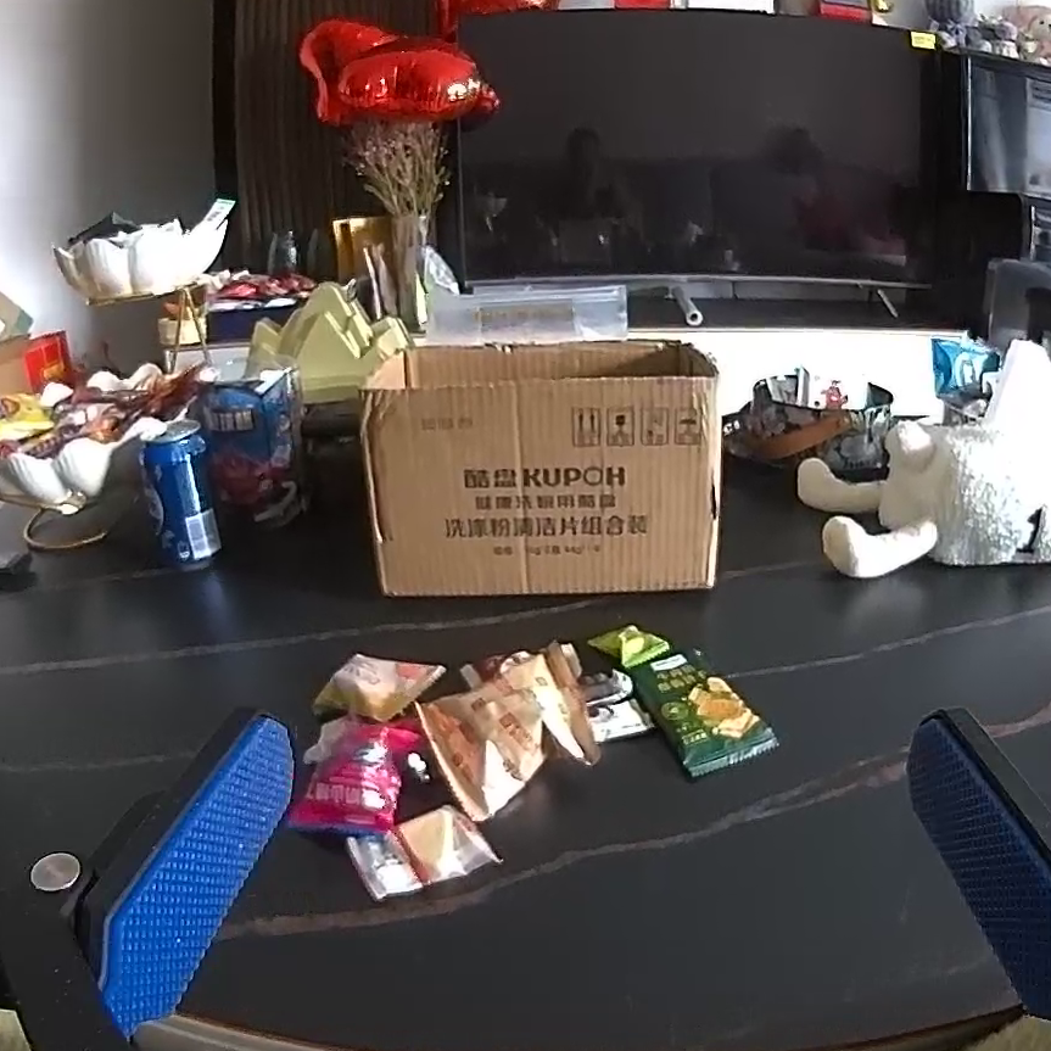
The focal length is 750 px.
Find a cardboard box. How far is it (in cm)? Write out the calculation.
Position in the image: (565, 465)
Edges: (366, 472), (718, 464)
Size in pixels = sqrt((718 - 366)^2 + (472 - 464)^2) = 352 px
Actual size ≈ 22.6 cm
Distance from the camera = focal length * actual size / size in pixels = 750 * 22.6 / 352 = 48.2 cm
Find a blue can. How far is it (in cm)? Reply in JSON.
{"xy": [173, 459], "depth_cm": 51.0}
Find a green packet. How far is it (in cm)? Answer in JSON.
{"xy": [700, 713], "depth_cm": 38.2}
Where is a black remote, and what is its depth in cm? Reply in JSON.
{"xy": [4, 570], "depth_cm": 50.7}
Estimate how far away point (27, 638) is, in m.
0.433
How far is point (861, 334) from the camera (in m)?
1.587
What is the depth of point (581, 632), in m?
0.475
